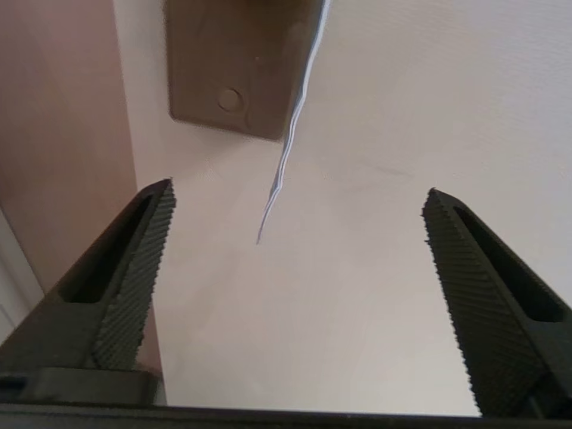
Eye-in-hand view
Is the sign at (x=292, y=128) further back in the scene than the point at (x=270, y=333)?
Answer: No.
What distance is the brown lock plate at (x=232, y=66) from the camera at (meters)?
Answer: 0.212 m.
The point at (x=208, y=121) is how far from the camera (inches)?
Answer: 9.4 in.
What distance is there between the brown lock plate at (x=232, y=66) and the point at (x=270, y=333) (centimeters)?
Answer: 26.6 cm.
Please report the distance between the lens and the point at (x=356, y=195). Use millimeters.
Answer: 256 mm.
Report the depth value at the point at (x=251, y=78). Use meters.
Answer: 0.215 m.
